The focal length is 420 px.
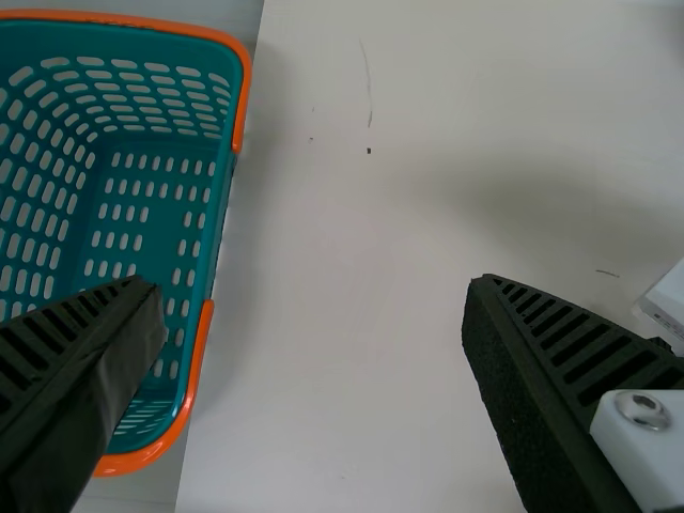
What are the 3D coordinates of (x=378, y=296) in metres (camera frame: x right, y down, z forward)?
(0.034, 0.043, 0.381)

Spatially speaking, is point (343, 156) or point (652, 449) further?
point (343, 156)

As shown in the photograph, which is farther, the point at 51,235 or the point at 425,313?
the point at 51,235

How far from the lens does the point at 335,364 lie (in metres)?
0.365

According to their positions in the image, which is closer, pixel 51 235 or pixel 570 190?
pixel 570 190

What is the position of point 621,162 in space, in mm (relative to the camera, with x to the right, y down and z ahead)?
(289, -90, 426)

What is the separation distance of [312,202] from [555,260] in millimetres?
239

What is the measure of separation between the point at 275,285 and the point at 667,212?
39.7 cm

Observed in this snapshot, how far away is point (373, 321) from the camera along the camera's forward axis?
14.80 inches

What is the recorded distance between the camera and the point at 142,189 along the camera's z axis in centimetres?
54.1

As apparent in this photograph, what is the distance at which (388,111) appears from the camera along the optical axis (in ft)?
1.400

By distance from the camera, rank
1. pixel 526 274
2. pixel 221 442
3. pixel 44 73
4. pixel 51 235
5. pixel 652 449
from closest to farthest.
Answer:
pixel 652 449 → pixel 221 442 → pixel 526 274 → pixel 44 73 → pixel 51 235

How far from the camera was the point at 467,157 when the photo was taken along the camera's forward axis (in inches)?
16.48

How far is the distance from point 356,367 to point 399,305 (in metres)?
0.067

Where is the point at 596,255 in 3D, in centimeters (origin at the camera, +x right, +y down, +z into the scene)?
(24.7, 0.6, 40.1)

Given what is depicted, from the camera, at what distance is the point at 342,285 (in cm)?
38.2

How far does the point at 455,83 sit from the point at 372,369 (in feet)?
0.997

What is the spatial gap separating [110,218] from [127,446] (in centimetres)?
32.5

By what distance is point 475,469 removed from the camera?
351mm

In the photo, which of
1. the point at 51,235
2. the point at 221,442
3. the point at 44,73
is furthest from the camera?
the point at 51,235

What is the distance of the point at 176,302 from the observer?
507 mm

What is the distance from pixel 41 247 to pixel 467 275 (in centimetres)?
45.8

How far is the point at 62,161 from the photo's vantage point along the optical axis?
18.80 inches
